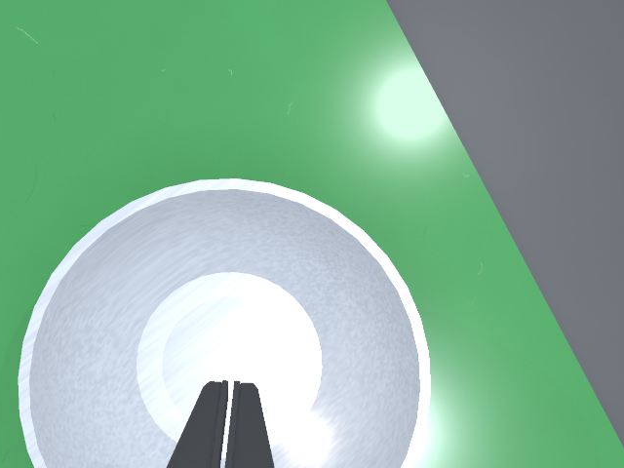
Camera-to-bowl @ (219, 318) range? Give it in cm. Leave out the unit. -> 23.2
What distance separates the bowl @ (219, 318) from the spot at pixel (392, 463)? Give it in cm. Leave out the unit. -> 7.1
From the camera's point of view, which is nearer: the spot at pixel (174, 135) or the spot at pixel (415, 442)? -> spot at pixel (415, 442)
